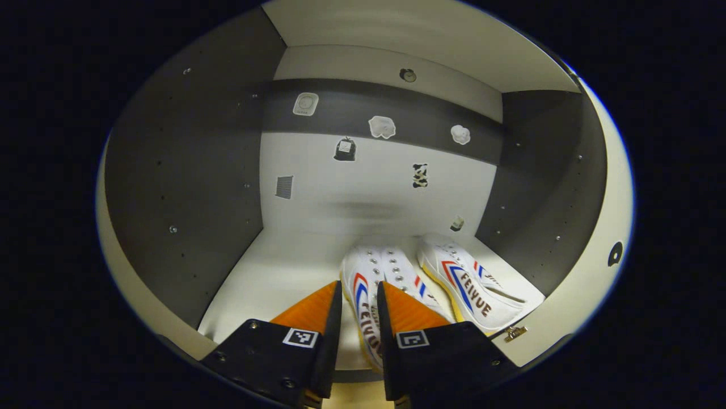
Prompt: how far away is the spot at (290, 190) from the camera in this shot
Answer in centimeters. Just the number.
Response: 29.5

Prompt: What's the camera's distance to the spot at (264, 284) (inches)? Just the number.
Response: 7.4

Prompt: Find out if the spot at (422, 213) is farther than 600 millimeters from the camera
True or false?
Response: False.

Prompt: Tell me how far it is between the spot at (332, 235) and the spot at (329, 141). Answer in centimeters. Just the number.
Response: 19.8

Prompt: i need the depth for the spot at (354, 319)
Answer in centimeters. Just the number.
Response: 15.7

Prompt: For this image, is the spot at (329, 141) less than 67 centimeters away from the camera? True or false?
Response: True.

